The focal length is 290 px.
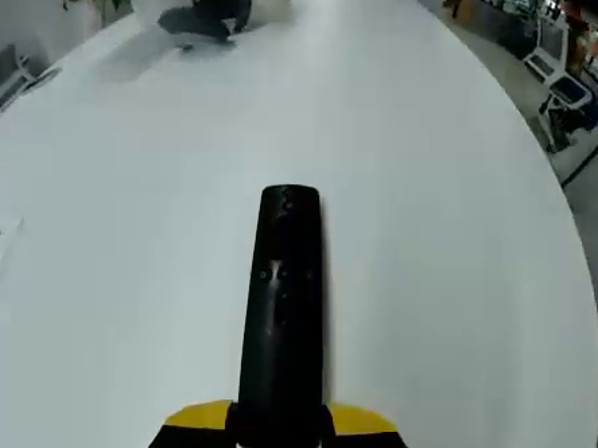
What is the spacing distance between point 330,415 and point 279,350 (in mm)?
37

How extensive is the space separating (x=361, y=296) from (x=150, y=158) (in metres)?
0.208

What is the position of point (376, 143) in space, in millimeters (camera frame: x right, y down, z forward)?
(67, -71, 233)

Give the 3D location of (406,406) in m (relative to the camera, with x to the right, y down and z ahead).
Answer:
(0.061, 0.098, 0.125)

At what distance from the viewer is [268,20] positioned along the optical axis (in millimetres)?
437

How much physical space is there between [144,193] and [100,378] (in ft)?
0.470

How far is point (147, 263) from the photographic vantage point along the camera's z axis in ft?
0.558

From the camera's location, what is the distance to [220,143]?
232 mm

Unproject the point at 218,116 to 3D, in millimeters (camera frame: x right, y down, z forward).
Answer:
(-75, -106, 255)

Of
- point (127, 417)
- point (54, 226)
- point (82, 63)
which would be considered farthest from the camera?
point (82, 63)

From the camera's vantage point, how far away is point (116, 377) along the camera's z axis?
12.8 cm

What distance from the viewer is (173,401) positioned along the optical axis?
124mm

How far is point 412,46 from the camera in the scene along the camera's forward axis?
0.389 meters

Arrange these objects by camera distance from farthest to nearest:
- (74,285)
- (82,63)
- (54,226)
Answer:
1. (82,63)
2. (54,226)
3. (74,285)

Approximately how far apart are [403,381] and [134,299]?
0.172m

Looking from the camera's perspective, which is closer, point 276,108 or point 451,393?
point 451,393

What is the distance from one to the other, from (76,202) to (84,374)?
15.6 cm

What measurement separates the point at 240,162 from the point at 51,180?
22.0 centimetres

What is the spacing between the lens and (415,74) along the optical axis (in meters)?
0.321

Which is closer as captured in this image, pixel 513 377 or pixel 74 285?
pixel 513 377

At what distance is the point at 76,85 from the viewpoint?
1.177 ft

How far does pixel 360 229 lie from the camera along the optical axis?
0.185 meters

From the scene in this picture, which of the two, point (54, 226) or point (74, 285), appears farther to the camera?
point (54, 226)
